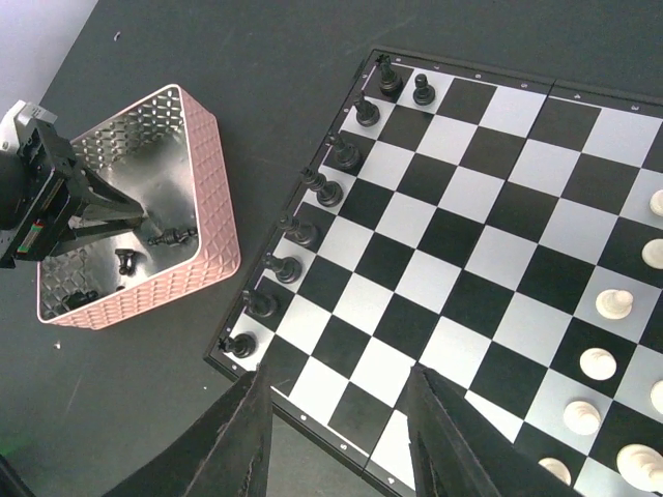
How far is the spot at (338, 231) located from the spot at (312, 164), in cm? 6.1 cm
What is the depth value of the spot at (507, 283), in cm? 23.8 cm
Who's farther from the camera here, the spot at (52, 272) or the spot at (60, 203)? the spot at (52, 272)
